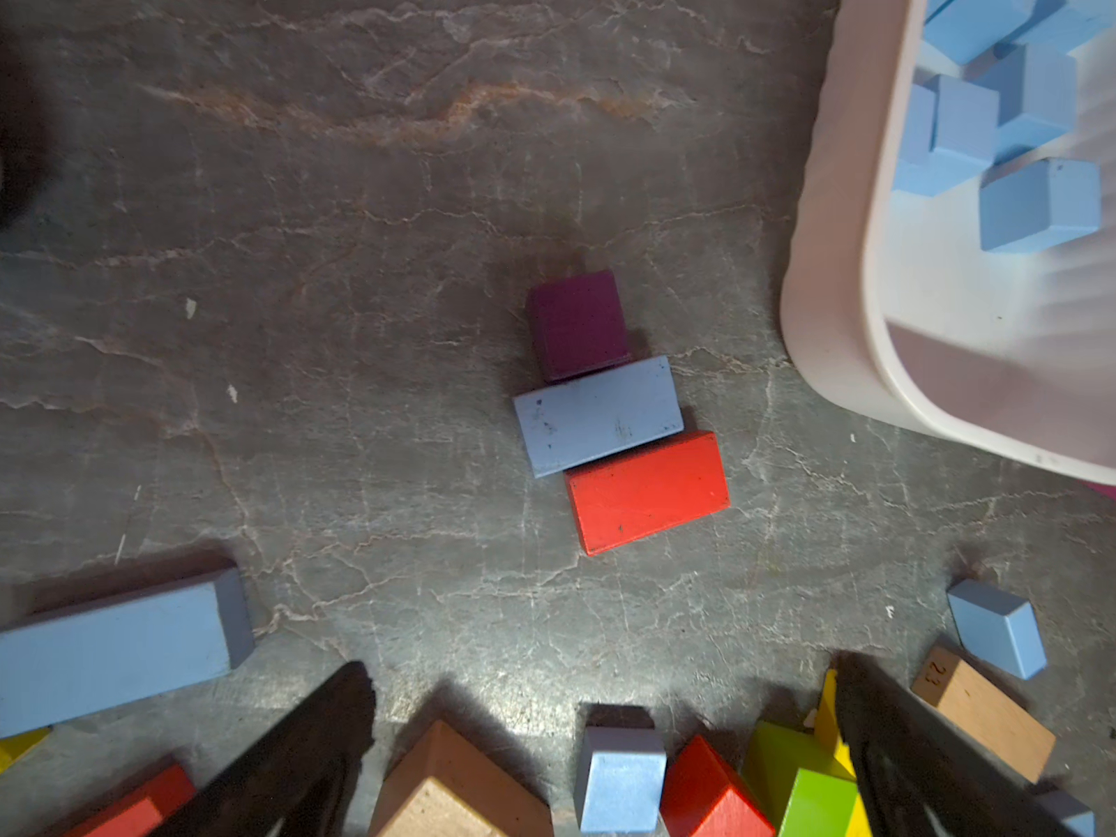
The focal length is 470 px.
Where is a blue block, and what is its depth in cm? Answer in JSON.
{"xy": [119, 649], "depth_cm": 14.0}
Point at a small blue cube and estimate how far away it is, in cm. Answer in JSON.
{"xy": [1040, 207], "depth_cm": 20.5}
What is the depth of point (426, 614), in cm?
17.5
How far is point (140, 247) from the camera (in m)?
0.153
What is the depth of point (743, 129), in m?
0.202
